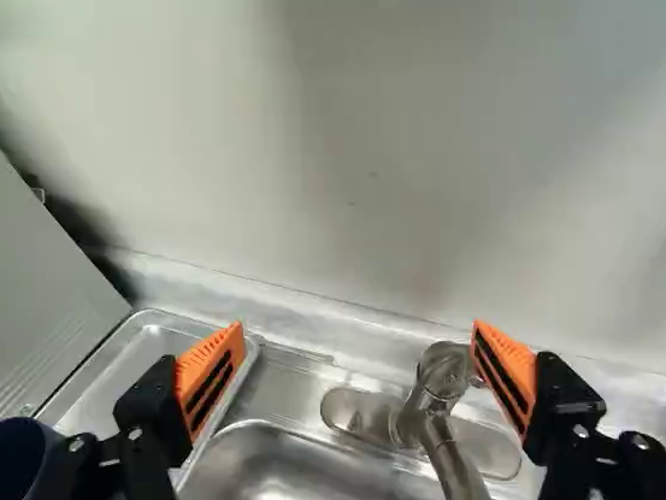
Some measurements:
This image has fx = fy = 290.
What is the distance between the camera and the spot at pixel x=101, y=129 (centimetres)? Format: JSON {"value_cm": 34.5}
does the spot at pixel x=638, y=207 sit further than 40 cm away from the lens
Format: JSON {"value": false}
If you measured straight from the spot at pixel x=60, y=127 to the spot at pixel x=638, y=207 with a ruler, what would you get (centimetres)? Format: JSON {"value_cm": 59.7}
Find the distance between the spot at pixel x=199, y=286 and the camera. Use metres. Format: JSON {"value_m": 0.464}
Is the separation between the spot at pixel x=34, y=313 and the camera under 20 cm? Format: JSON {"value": false}
